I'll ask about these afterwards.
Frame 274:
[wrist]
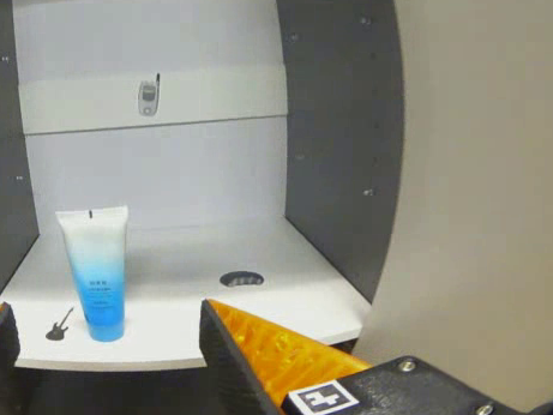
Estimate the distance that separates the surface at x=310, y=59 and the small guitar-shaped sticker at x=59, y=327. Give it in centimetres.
38.8
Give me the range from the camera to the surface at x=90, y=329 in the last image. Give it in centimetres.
27.3
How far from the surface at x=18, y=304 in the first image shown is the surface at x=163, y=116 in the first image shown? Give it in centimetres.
29.7
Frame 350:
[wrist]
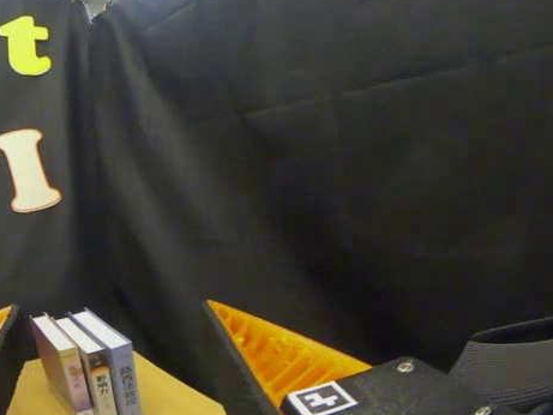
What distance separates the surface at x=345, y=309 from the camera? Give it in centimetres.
81.7
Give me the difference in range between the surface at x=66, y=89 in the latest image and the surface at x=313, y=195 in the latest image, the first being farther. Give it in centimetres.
42.0
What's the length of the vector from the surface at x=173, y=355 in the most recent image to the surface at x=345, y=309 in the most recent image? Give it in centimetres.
61.3
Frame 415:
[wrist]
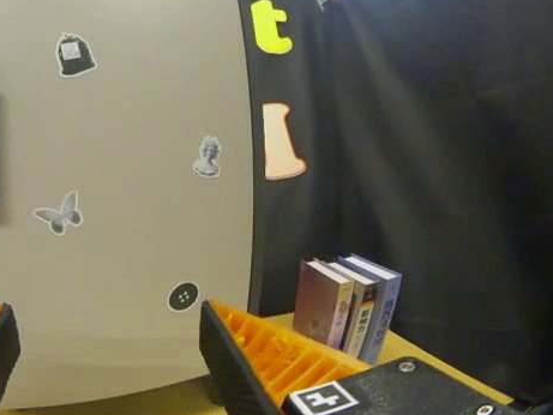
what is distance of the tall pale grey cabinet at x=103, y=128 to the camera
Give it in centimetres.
31.6
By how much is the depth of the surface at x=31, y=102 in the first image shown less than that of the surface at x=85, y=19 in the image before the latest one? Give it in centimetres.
95.6
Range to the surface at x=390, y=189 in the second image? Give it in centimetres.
71.6
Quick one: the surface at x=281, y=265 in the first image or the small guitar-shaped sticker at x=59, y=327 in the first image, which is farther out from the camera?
surface at x=281, y=265 in the first image
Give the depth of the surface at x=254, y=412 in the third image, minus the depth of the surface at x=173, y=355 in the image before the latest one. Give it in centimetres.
-103.7
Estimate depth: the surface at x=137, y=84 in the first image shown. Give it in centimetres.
42.4
